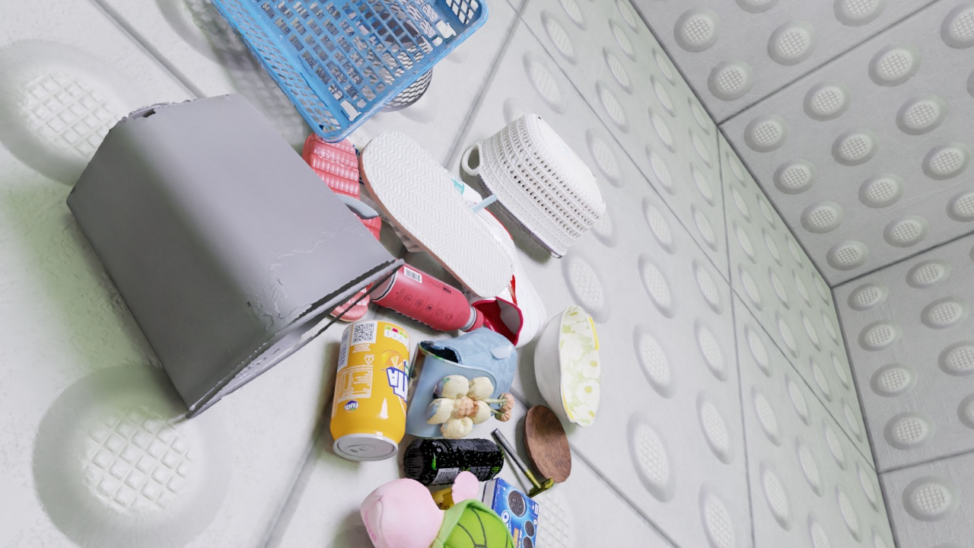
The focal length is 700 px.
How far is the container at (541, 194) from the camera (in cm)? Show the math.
Opposite edges: (469, 146), (571, 247)
Real size across the line of sight ~ 25.1 cm
Size in pixels = sqrt((571 - 469)**2 + (247 - 146)**2) = 144 px
Distance = focal length * real size / size in pixels = 700 * 25.1 / 144 = 122.0 cm
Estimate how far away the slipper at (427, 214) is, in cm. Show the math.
Opposite edges: (367, 144), (508, 286)
Real size across the line of sight ~ 27.4 cm
Size in pixels = sqrt((508 - 367)**2 + (286 - 144)**2) = 200 px
Distance = focal length * real size / size in pixels = 700 * 27.4 / 200 = 95.9 cm
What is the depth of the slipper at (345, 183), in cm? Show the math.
Opposite edges: (314, 133), (349, 322)
Real size across the line of sight ~ 23.3 cm
Size in pixels = sqrt((349 - 314)**2 + (322 - 133)**2) = 192 px
Distance = focal length * real size / size in pixels = 700 * 23.3 / 192 = 84.9 cm
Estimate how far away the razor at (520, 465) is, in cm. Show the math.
Opposite edges: (491, 433), (550, 487)
Real size across the line of sight ~ 11.0 cm
Size in pixels = sqrt((550 - 491)**2 + (487 - 433)**2) = 80 px
Distance = focal length * real size / size in pixels = 700 * 11.0 / 80 = 96.2 cm
